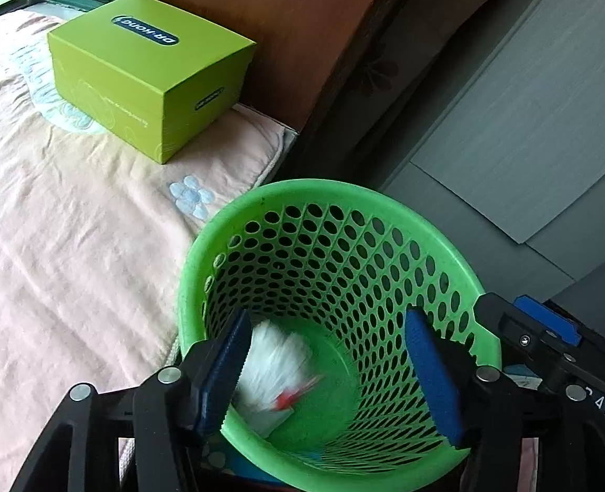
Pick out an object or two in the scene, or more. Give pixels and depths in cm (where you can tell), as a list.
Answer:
- lime green box (150,75): 21.9 cm
- pink quilt (40,242)
- green mesh basket (328,190)

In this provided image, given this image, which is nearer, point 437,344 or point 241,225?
point 437,344

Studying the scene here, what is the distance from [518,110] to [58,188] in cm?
68.0

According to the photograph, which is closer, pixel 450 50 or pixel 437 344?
pixel 437 344

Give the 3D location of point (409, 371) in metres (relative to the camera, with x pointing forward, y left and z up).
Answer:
(0.343, -0.123, -0.149)

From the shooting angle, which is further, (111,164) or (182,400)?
(111,164)

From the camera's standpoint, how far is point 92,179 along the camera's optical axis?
0.24 metres

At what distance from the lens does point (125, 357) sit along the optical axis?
18.6 cm

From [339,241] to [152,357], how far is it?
22.6 centimetres

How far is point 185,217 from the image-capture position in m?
0.27

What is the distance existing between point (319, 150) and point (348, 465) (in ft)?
2.30

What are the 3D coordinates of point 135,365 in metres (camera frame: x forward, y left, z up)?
(0.186, 0.114, -0.081)

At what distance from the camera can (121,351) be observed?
0.19 m

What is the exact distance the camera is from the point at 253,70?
1.138ft

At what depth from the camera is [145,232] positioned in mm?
242

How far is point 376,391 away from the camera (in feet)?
1.25

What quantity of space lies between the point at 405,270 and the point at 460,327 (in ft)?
0.29

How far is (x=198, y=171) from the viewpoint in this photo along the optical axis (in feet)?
0.98
